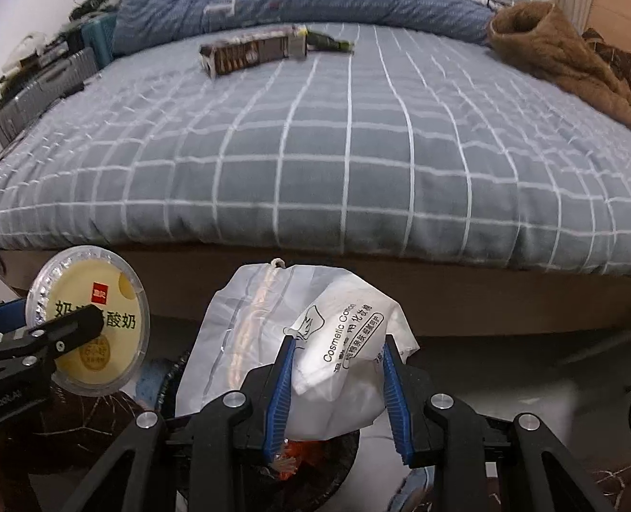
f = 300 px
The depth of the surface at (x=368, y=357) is one hundred three millimetres.
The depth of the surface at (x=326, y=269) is one hundred sixty-one millimetres.
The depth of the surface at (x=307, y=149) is two hundred ten millimetres.
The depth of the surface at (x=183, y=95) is three hundred twenty-one millimetres.
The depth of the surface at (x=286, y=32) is three hundred fifty-nine millimetres.
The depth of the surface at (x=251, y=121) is two hundred thirty-one millimetres.
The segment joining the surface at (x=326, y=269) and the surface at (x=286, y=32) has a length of four hundred nine millimetres.
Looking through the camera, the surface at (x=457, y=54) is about five hundred sixteen millimetres away.
